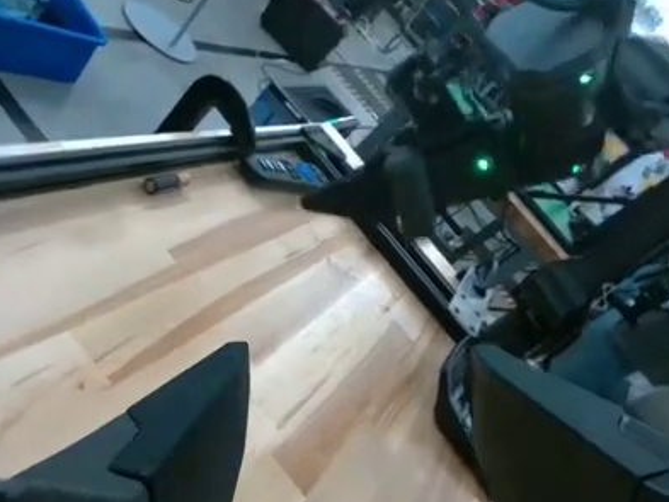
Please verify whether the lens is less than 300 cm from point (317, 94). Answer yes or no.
yes
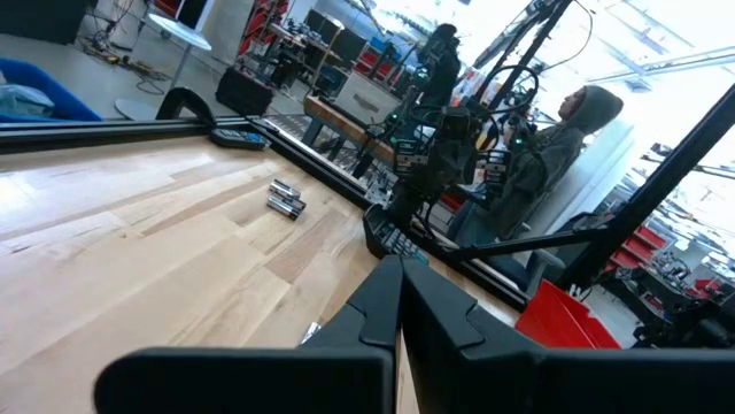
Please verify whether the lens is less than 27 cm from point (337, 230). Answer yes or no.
no
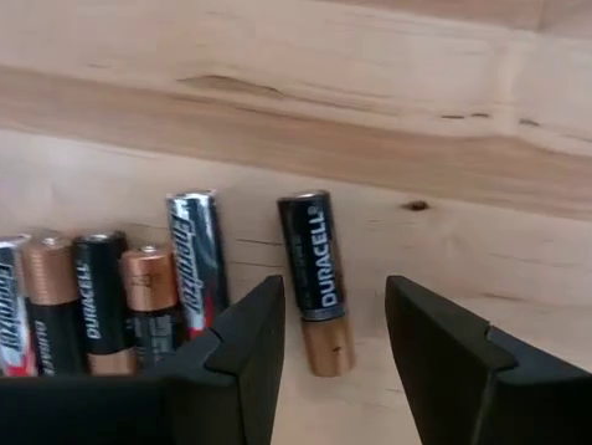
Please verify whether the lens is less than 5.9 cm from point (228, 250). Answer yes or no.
no
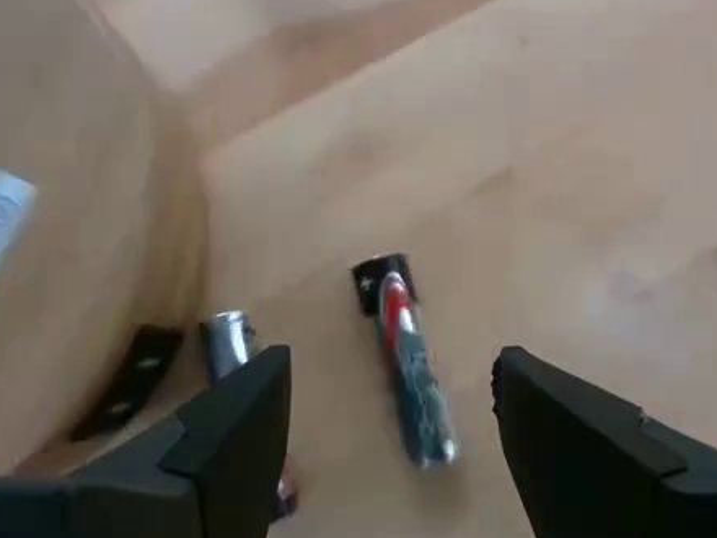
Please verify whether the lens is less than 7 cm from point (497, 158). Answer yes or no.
no
